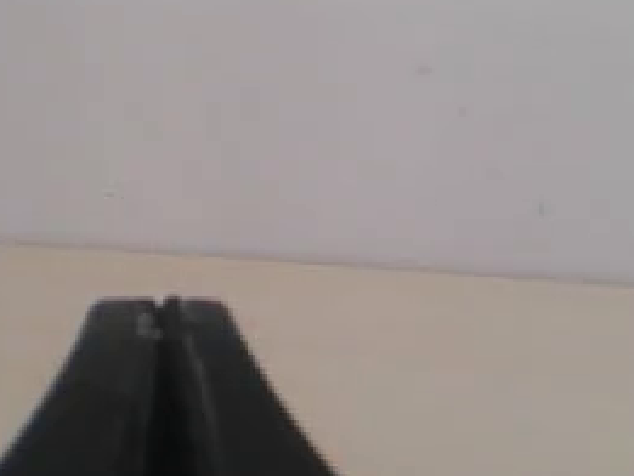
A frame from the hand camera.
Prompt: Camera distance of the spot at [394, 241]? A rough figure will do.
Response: Roughly 72 cm from the viewpoint.

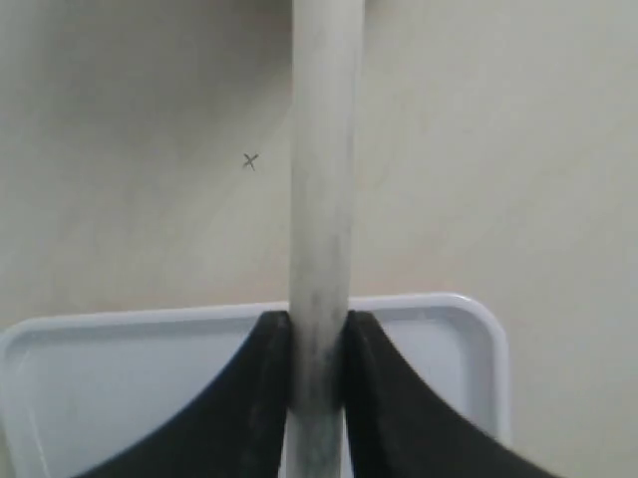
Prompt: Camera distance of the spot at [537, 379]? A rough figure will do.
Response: Roughly 25 cm from the viewpoint.

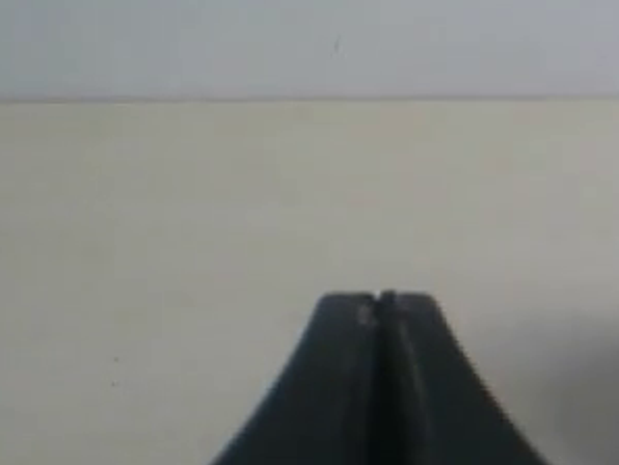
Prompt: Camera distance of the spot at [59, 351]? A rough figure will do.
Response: Roughly 51 cm from the viewpoint.

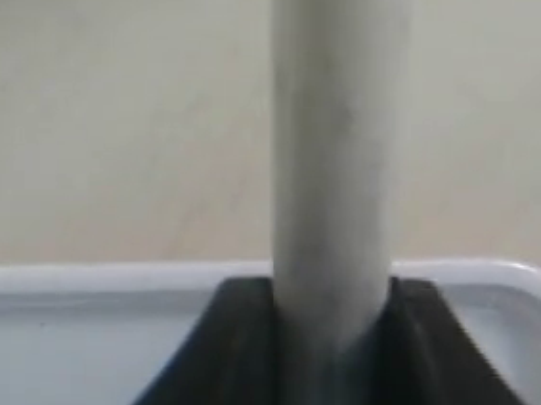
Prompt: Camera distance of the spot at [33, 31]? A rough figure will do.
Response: Roughly 22 cm from the viewpoint.

